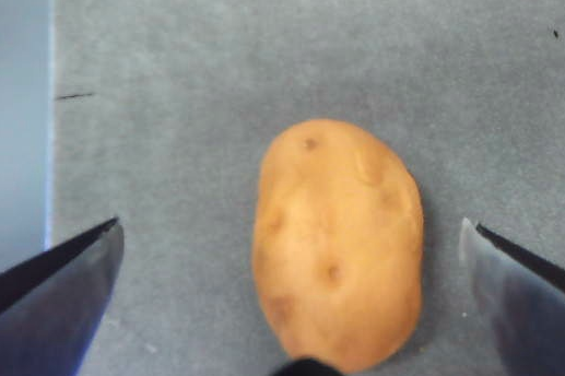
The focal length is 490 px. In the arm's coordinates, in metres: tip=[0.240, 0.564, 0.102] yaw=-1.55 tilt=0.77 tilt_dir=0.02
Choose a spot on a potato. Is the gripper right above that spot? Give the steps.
Potato: pixel (337, 242)
Going straight down, the gripper lands at: (299, 246)
Gap right in the image ≈ 0.011 m
Gap up in the image ≈ 0.001 m
Image right, in the arm's axes = (cos(yaw), sin(yaw)) = (cos(-1.55), sin(-1.55)) = (0.021, -1.000)
Image up, in the arm's axes = (-sin(yaw), cos(yaw)) = (1.000, 0.021)
Move = gap right · image right + gap up · image up = 0.011 · (0.021, -1.000) + 0.001 · (1.000, 0.021) = (0.001, -0.011) m
New position = tip + move = (0.240, 0.564) + (0.001, -0.011) = (0.241, 0.553) m
Length of the move = √(0.001² + (-0.011)²) = 0.011 m
Lined up (within 0.02 m)? 0.011 < 0.02, so yes
